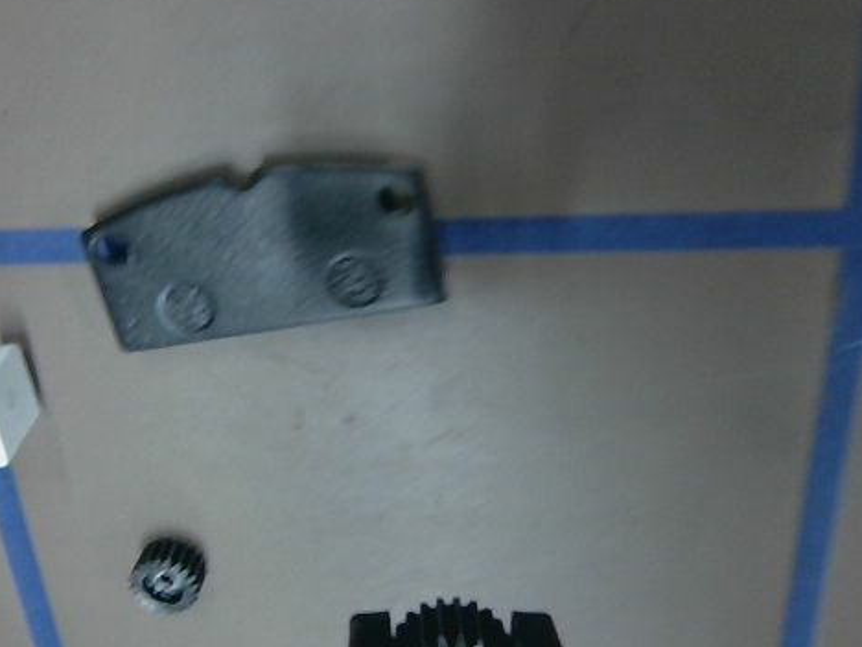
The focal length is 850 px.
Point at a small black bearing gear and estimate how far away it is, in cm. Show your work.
Location: (168, 576)
Endpoints: (131, 575), (205, 575)
Size in pixels = 205 − 131 = 74 px
Real size ≈ 2.1 cm
Distance = focal length × real size ÷ size in pixels = 850 × 2.1 ÷ 74 = 24.1 cm
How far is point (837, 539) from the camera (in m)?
0.23
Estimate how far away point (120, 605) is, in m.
0.26
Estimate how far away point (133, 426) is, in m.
0.23
